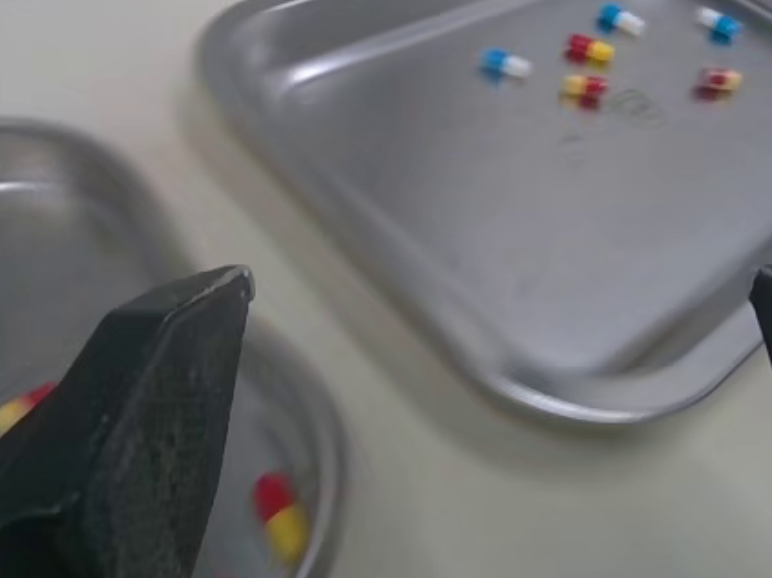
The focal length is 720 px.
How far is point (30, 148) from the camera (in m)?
0.210
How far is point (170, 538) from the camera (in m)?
0.071
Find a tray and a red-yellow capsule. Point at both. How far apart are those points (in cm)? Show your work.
Tray: at (575, 248), depth ~ 23.8 cm
Red-yellow capsule: at (276, 502), depth ~ 15.2 cm
Gap across the image ~ 9.4 cm
Depth gap = 23.8 - 15.2 = 8.6 cm
Distance = sqrt(gap across the image**2 + depth gap**2) = sqrt(9.4**2 + 8.6**2) = 12.7 cm
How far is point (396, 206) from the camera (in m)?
0.243
